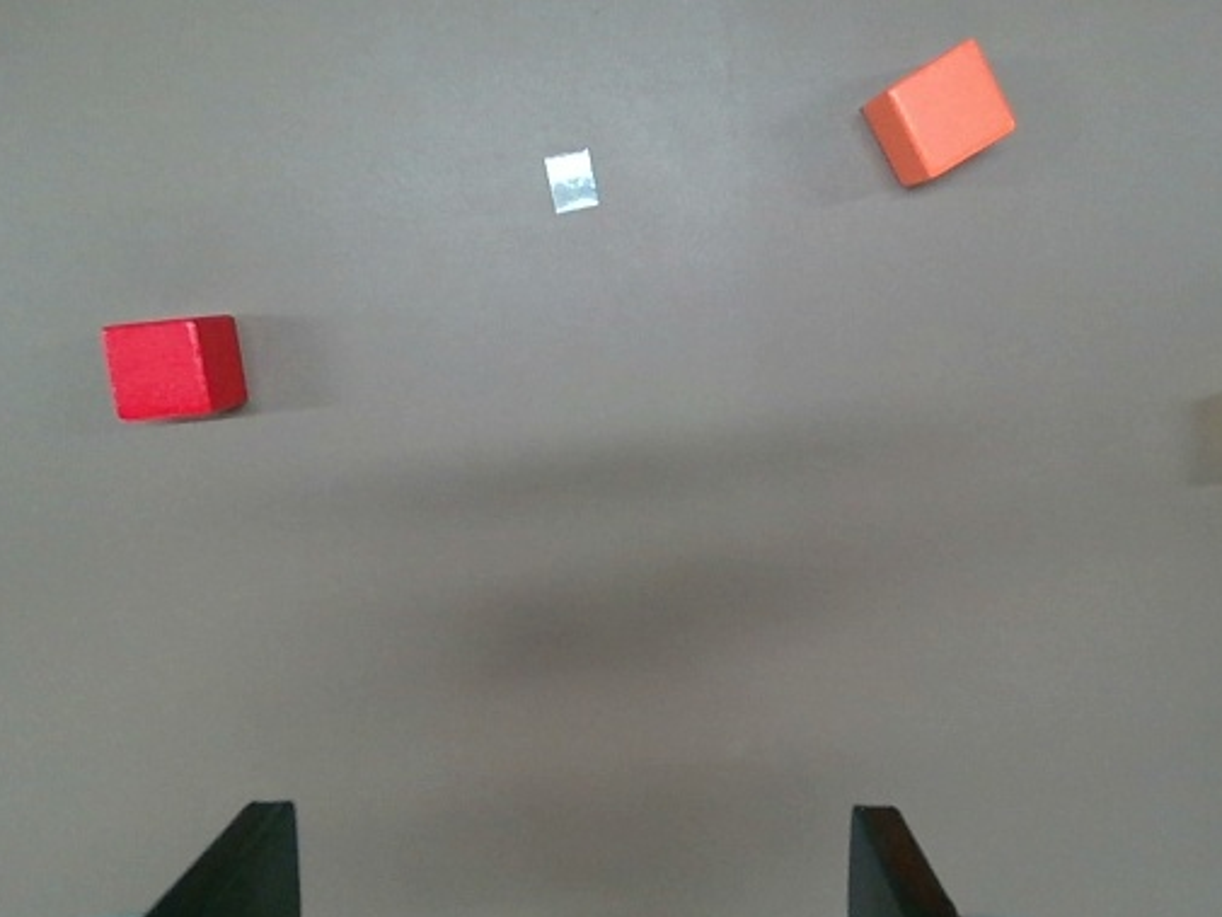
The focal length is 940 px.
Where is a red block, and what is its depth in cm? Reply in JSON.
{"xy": [175, 366], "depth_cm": 47.9}
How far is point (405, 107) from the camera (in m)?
0.500
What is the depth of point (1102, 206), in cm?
51.7
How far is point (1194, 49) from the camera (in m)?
0.502
